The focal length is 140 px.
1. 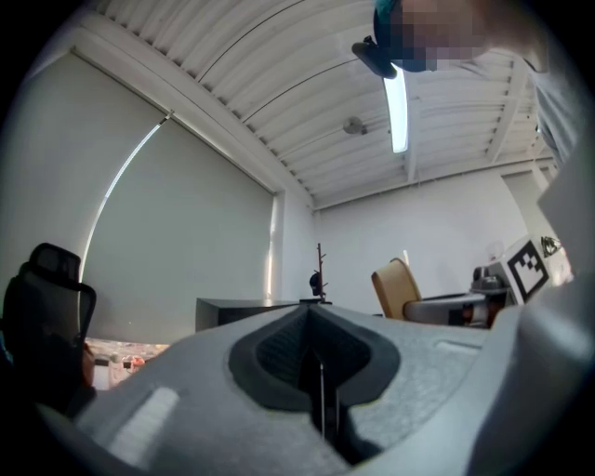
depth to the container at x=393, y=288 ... 0.18 metres
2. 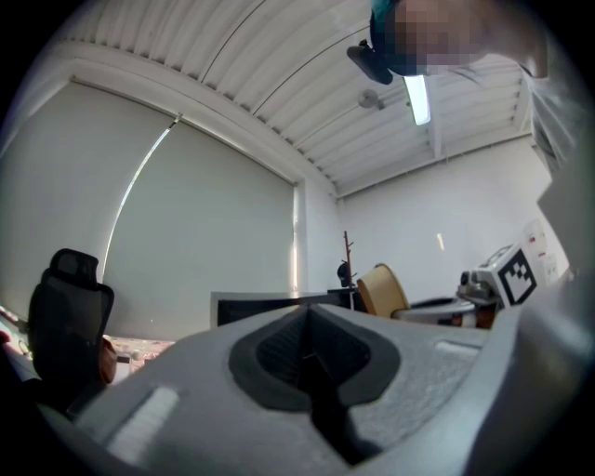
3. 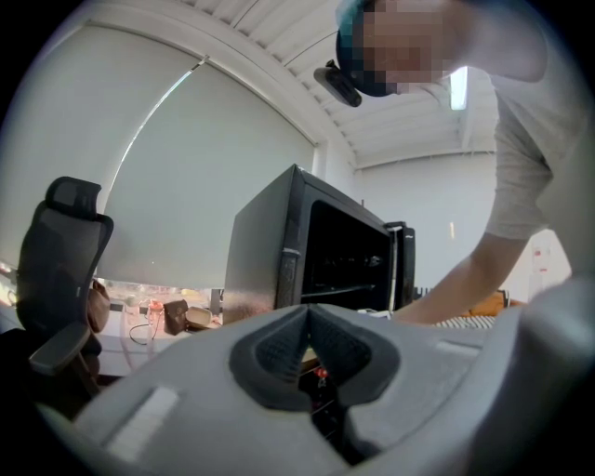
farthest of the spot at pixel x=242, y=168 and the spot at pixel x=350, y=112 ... the spot at pixel x=350, y=112
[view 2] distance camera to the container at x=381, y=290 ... 0.18 metres
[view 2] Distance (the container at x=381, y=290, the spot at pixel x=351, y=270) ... 2.17 metres
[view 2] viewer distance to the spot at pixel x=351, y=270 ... 2.18 metres
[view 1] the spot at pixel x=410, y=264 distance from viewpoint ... 1.77 metres
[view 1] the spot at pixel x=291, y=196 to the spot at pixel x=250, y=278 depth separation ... 0.75 metres
